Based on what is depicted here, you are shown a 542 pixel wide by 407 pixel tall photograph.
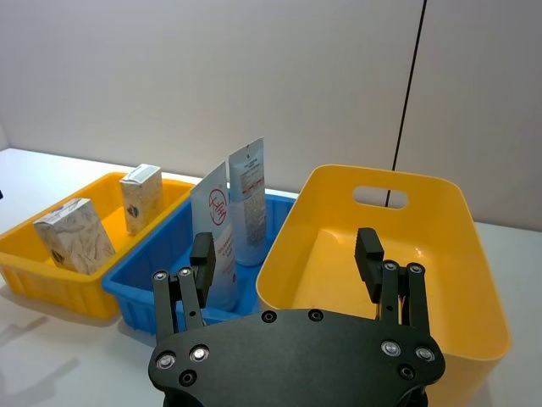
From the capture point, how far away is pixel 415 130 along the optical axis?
567 millimetres

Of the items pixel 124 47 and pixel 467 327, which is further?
pixel 124 47

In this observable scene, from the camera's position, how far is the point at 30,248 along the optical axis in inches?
17.43

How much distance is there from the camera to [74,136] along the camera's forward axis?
0.79m

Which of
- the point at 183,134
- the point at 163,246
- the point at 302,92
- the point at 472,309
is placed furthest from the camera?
the point at 183,134

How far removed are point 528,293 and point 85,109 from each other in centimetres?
88.5

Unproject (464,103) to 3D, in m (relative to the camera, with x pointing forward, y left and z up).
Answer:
(0.525, -0.306, 0.157)

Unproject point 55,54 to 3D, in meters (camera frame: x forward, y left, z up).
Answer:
(0.692, 0.456, 0.310)

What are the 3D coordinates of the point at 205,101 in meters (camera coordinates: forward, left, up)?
(0.648, 0.131, 0.197)

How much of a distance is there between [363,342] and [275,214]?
1.354 feet

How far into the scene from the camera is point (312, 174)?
472 mm

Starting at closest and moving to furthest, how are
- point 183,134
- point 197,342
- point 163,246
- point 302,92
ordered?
point 197,342, point 163,246, point 302,92, point 183,134

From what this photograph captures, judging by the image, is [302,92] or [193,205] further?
[302,92]

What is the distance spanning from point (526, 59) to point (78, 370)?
0.70 metres

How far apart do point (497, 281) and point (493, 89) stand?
0.947ft

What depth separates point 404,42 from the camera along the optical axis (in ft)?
1.67

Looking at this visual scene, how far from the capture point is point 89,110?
2.417 feet

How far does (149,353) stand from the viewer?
1.176ft

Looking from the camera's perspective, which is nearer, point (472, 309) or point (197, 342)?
point (197, 342)

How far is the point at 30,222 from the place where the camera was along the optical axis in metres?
0.44

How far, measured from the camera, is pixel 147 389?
12.93 inches

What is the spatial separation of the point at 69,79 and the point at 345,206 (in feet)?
2.11

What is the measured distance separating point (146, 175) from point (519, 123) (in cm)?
57.8
